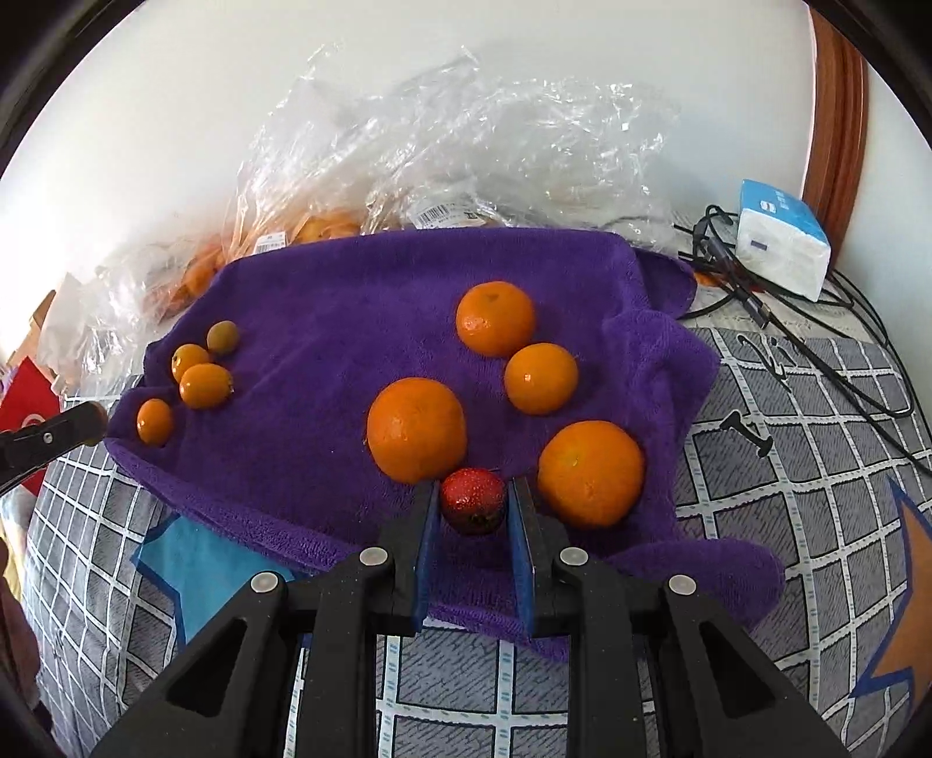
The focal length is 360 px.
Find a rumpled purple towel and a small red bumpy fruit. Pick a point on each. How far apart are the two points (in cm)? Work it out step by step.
Rumpled purple towel: at (349, 302), depth ≈ 23.5 cm
Small red bumpy fruit: at (472, 501), depth ≈ 10.7 cm
Difference in the image plane ≈ 13.0 cm
Depth difference = 23.5 - 10.7 = 12.8 cm
Total distance = sqrt(difference in the image plane^2 + depth difference^2) = sqrt(13.0^2 + 12.8^2) = 18.2 cm
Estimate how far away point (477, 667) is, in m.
0.102
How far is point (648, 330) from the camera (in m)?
0.136
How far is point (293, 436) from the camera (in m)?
0.169
